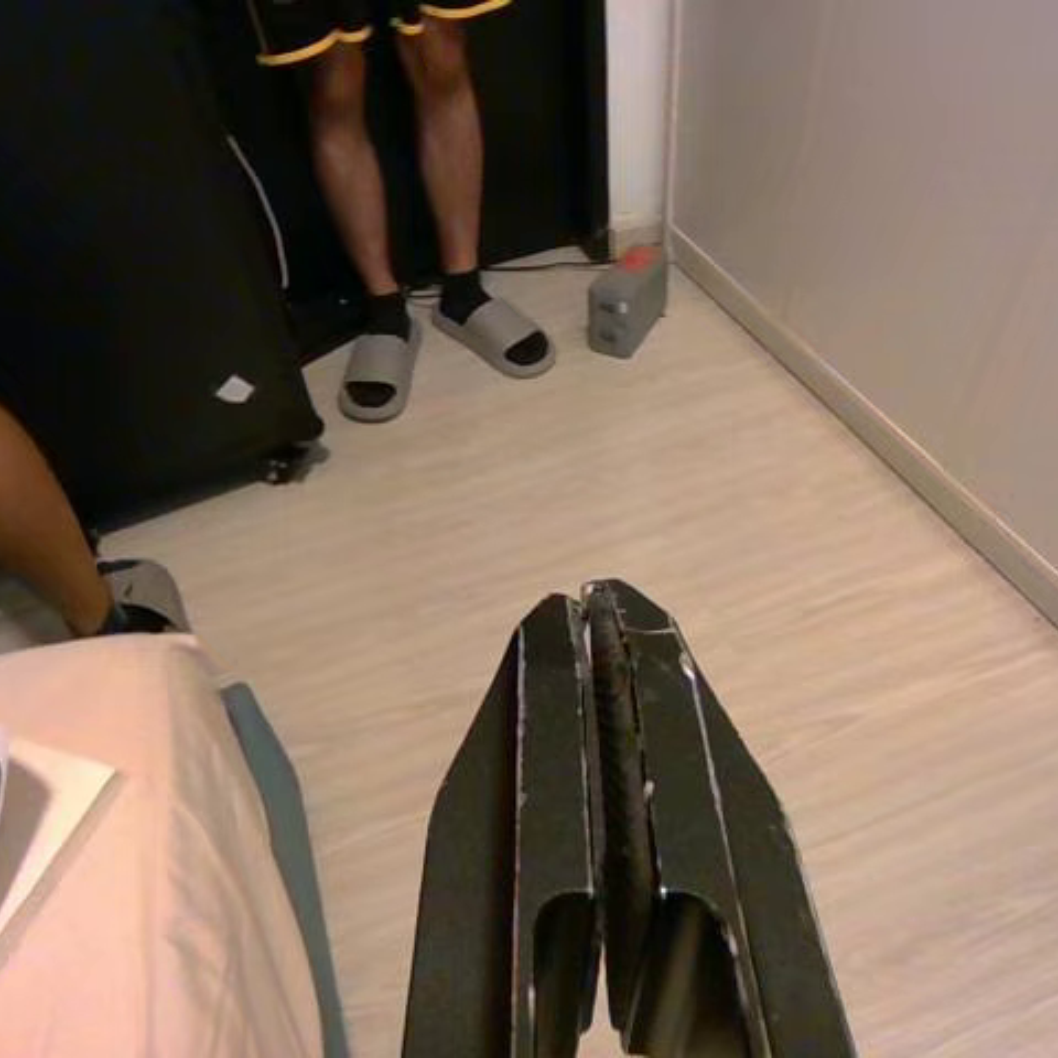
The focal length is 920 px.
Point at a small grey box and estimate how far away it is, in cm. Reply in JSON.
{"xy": [624, 296], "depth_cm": 144.0}
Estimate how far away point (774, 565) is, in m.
1.18
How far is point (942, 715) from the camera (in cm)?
100.8
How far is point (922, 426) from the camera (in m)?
1.18
